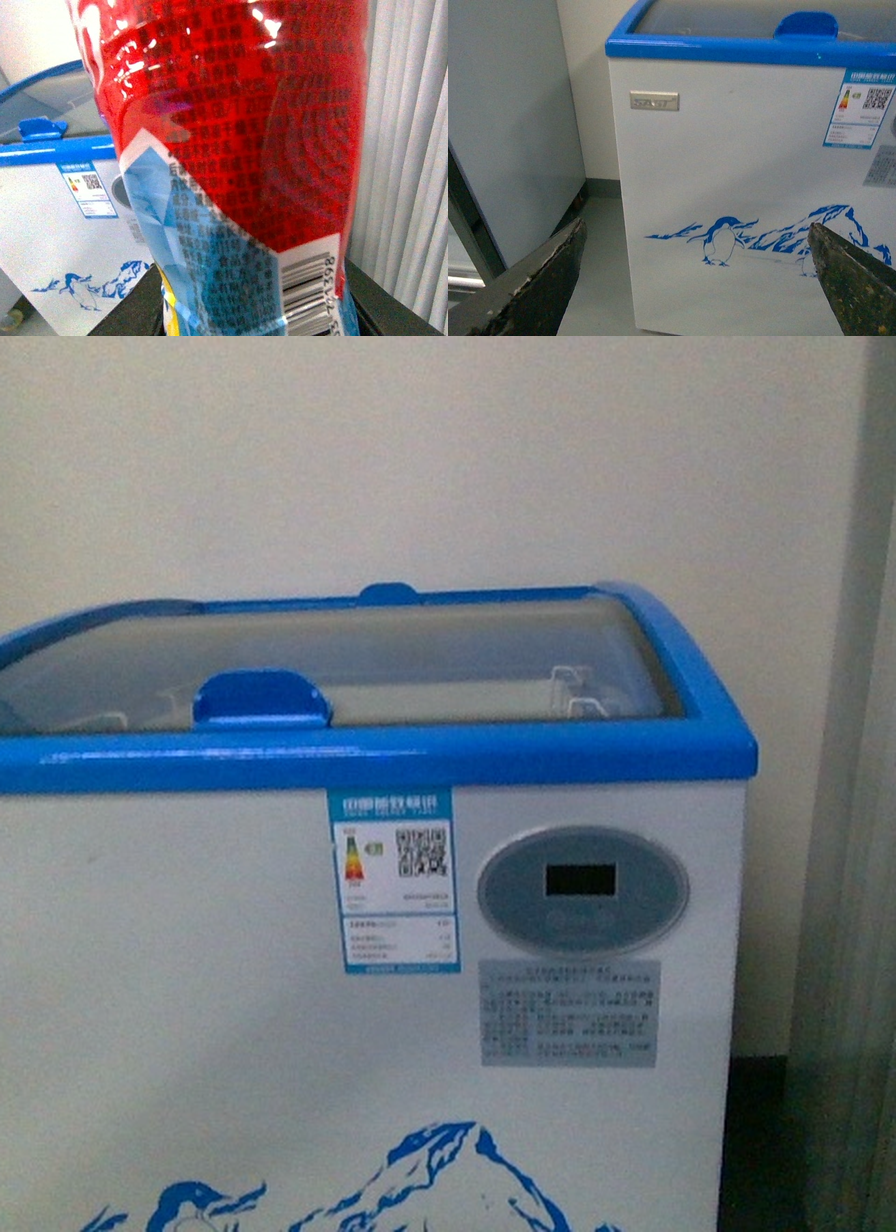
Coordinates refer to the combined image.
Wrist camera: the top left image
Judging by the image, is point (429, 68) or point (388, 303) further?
point (429, 68)

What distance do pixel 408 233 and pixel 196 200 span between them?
2.097 ft

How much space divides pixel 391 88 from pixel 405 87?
0.106 ft

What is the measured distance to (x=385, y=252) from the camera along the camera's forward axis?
0.66 meters

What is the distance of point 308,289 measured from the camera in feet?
0.21

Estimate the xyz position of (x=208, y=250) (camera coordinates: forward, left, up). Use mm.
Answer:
(61, 3, -17)

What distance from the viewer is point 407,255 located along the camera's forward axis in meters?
0.58

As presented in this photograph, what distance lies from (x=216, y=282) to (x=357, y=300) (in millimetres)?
35

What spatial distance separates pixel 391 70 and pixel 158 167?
56.7cm

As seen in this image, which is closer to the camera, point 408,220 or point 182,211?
point 182,211

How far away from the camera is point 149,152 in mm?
61

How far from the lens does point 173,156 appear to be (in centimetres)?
6.0

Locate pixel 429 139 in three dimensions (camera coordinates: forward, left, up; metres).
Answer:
(0.470, -0.348, 0.054)

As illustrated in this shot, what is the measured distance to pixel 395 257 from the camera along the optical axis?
0.62 metres

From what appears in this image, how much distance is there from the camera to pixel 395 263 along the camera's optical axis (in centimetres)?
62.8

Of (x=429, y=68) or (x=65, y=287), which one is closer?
(x=429, y=68)

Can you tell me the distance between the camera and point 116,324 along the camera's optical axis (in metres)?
0.06
